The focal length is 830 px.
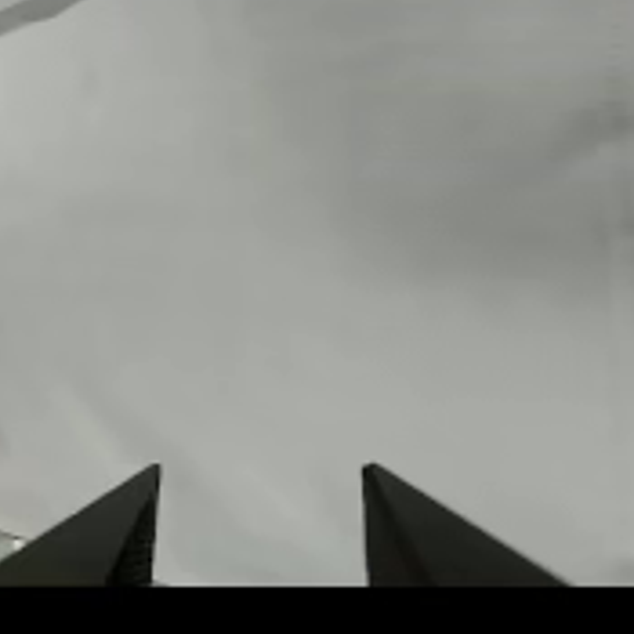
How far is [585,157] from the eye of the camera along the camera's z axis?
196 millimetres

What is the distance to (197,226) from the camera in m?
0.273

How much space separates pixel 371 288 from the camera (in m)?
0.240

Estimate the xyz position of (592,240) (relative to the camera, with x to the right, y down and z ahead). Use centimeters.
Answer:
(6.4, -1.8, 20.0)

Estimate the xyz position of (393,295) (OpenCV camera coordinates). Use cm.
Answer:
(2.1, -0.6, 23.6)

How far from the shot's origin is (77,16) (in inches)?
10.91

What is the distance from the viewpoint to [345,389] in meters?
0.255

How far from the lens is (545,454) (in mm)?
222

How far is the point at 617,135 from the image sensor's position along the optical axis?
0.190 m

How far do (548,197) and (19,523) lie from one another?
1.023 feet

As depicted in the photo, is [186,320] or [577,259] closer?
[577,259]

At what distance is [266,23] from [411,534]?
149 mm

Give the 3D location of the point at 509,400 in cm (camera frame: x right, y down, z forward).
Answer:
(5.1, 2.2, 22.4)

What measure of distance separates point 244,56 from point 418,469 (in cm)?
13.1

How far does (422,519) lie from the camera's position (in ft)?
0.529

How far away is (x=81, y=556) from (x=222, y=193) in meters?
0.148

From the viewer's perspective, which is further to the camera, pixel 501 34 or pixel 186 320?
pixel 186 320

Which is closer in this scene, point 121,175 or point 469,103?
point 469,103

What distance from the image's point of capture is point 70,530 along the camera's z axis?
0.149m

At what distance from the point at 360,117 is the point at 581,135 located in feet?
0.193
